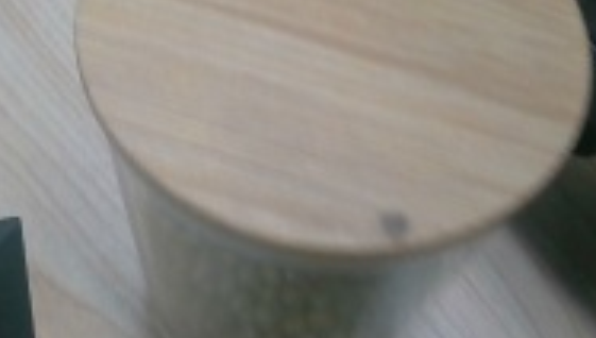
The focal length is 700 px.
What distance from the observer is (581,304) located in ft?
0.537

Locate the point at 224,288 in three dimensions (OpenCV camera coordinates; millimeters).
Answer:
(-10, 17, 97)

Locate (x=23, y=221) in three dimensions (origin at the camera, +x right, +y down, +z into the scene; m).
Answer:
(-0.066, 0.013, 0.165)

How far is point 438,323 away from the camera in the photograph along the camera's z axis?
15.8 centimetres

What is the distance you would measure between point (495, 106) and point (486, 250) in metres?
0.086

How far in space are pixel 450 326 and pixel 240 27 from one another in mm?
95

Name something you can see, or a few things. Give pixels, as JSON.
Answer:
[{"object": "wood-lidded glass jar", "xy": [329, 103]}]

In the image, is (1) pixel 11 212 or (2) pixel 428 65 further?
(1) pixel 11 212

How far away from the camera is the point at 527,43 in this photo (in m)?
0.096

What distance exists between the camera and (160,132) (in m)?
0.084

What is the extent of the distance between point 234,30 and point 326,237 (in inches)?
1.26

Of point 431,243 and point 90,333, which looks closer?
point 431,243

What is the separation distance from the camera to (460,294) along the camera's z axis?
0.532 feet

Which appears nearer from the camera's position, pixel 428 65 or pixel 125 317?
pixel 428 65

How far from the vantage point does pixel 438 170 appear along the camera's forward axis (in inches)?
3.33

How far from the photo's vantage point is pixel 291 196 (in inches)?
3.19

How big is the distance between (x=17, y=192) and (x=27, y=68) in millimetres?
39

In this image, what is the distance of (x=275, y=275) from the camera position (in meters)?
0.087
